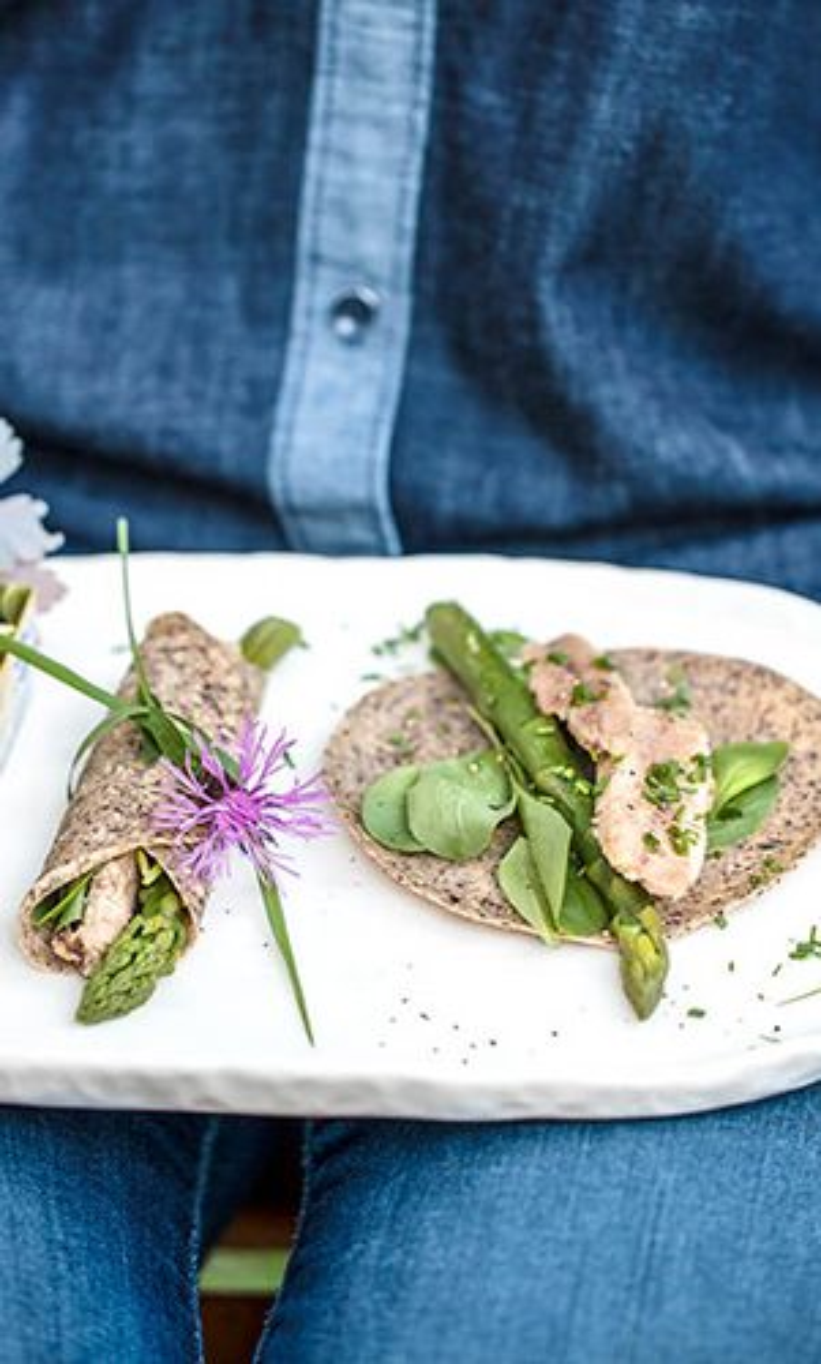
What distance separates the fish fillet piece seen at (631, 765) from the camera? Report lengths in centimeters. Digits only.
86.3

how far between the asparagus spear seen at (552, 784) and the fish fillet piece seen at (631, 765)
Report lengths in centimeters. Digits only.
1.9

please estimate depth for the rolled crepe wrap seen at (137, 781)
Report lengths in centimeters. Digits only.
85.7

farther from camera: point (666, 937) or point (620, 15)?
point (620, 15)

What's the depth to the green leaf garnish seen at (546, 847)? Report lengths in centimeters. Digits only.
84.4

